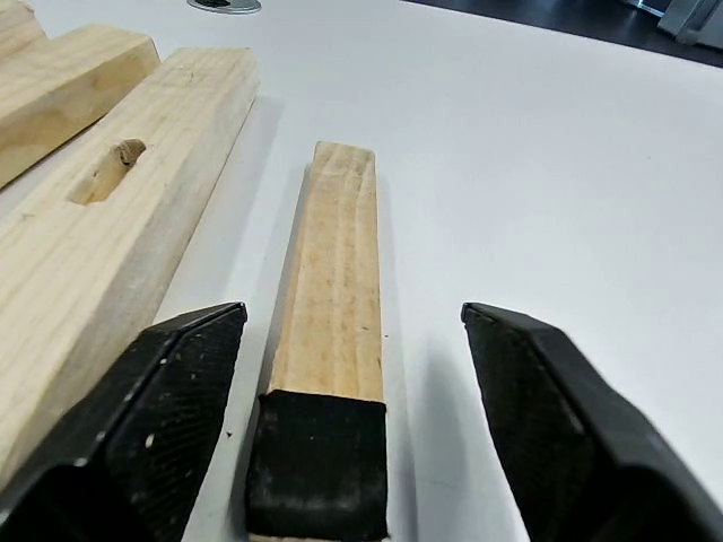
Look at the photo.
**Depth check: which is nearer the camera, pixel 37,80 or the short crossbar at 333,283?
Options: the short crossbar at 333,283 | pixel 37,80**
the short crossbar at 333,283

